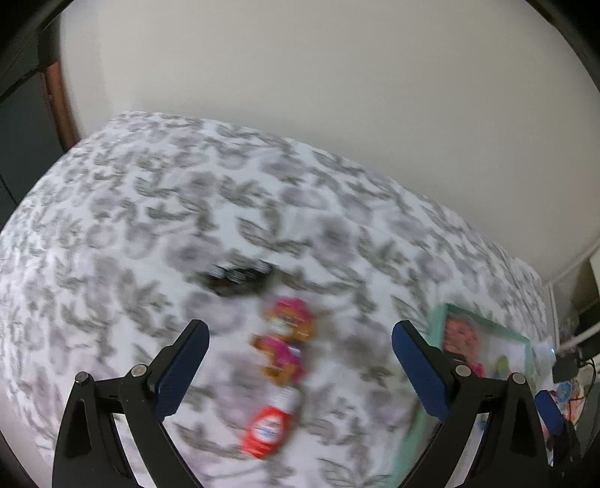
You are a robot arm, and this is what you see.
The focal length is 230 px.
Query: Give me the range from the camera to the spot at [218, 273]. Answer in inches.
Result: Roughly 8.1 in from the viewpoint.
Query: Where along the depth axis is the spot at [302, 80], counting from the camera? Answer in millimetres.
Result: About 321 mm.
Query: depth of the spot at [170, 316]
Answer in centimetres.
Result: Roughly 20.6 cm.
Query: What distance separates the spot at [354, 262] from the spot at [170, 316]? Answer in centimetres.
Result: About 21.7 cm apart.
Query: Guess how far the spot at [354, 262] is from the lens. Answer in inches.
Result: The camera is 10.7 in from the spot at [354, 262].
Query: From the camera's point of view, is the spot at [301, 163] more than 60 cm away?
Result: no
